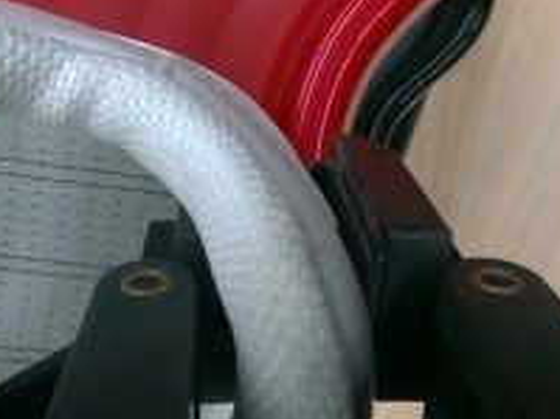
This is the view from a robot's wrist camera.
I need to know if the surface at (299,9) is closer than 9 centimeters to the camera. no
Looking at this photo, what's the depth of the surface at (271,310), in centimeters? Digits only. 7.8
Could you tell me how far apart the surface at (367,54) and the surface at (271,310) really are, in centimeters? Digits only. 8.7
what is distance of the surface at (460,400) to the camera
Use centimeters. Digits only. 7.8
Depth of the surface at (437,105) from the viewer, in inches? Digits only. 17.4
